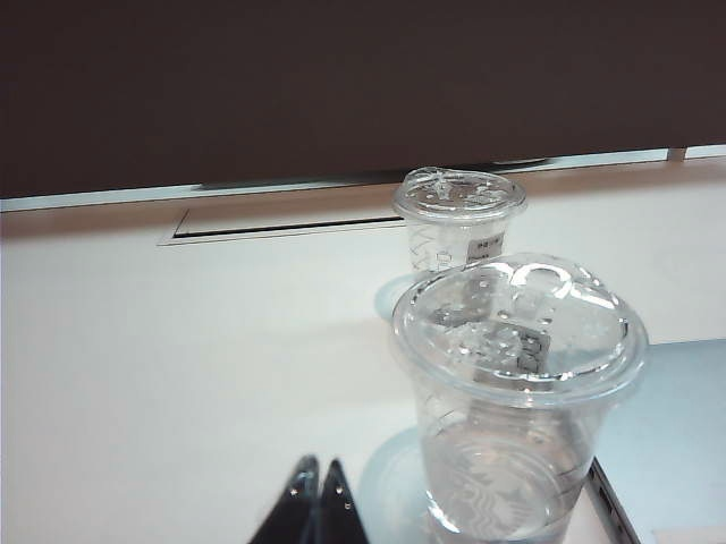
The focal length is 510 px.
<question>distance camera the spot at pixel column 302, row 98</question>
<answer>around 63.6 centimeters</answer>
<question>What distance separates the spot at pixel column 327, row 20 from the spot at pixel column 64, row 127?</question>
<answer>around 34.2 centimeters</answer>
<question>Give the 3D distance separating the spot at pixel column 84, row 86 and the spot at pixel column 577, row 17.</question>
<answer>around 58.9 centimeters</answer>
